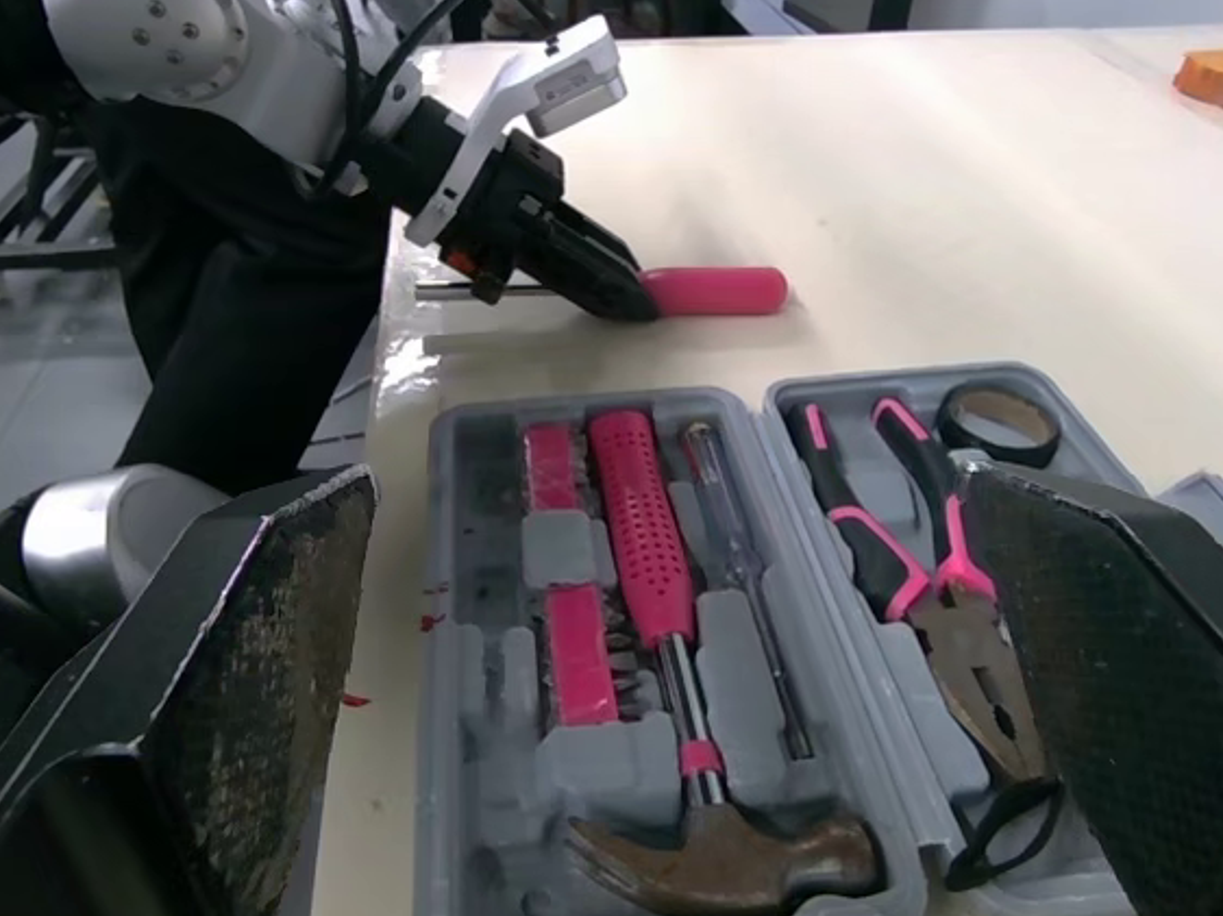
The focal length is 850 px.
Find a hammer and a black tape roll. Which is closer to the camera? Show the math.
Hammer: at (730, 875), depth ≈ 20.1 cm
Black tape roll: at (982, 416), depth ≈ 32.1 cm
Depths: 20.1 < 32.1
Closer to the camera: hammer
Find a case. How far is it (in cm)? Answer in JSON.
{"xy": [503, 775], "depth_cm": 22.8}
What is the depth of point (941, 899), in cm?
20.3
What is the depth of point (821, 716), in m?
0.23
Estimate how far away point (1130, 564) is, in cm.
7.0
